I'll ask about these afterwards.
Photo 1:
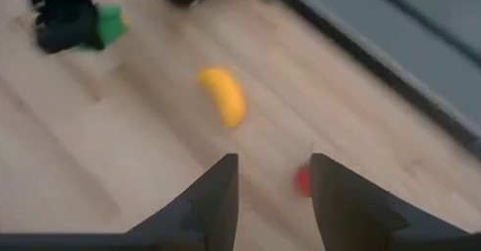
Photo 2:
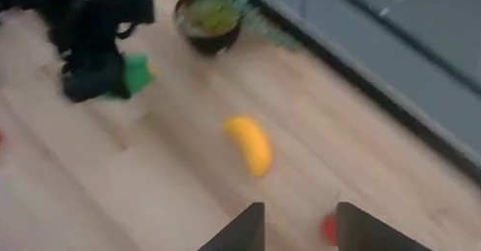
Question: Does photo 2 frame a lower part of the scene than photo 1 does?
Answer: no

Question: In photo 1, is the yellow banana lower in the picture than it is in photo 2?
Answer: no

